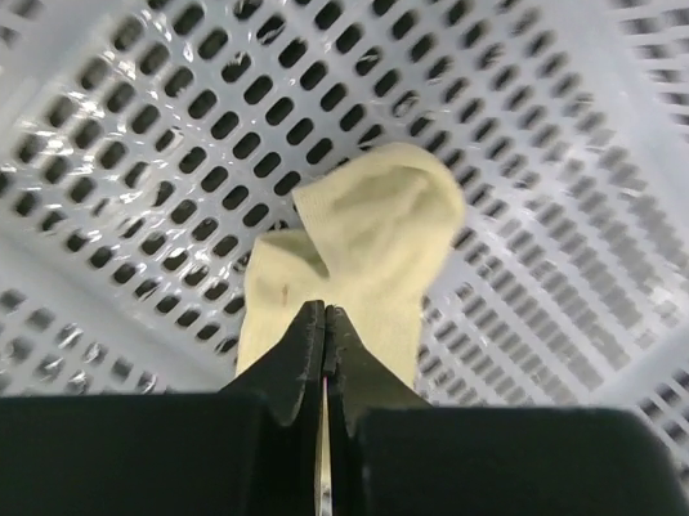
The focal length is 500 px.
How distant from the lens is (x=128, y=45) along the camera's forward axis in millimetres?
147

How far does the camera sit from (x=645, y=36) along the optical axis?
6.38 inches

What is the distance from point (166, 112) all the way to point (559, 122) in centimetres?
13.9

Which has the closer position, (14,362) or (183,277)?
(14,362)

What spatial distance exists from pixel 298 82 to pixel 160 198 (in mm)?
60

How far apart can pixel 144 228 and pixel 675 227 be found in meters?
0.217

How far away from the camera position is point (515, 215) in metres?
0.200

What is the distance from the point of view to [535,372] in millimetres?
238

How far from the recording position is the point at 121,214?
167mm

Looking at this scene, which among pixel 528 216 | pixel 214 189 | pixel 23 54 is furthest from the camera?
pixel 528 216

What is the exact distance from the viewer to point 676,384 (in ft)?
0.788

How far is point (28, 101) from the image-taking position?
14.5cm

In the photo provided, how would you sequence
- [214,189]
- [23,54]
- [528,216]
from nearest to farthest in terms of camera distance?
[23,54], [214,189], [528,216]

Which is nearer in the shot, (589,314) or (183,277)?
(183,277)

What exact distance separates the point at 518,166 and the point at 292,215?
0.087 m

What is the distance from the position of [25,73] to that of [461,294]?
0.171 m

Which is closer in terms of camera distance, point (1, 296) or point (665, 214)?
point (1, 296)

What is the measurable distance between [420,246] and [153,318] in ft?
0.333

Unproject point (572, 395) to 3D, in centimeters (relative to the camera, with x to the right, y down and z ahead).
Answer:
(11.3, 6.8, 25.0)

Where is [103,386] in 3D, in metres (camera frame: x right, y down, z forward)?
(-0.081, 0.043, 0.166)

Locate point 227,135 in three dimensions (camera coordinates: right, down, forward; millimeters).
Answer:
(-39, -40, 164)

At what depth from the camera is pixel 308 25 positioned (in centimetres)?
15.5

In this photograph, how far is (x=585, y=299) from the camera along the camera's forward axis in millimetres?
225
